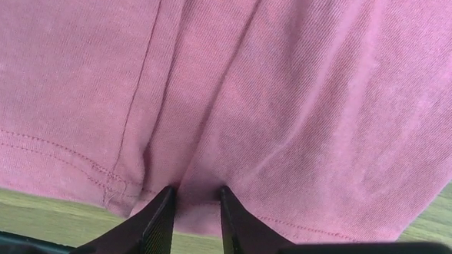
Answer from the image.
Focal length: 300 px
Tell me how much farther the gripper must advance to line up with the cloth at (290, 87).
1.4cm

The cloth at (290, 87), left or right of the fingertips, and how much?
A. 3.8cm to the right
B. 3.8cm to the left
A. 3.8cm to the right

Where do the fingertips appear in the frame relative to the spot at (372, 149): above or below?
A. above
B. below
B. below

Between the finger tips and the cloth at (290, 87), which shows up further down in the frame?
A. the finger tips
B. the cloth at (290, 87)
A. the finger tips

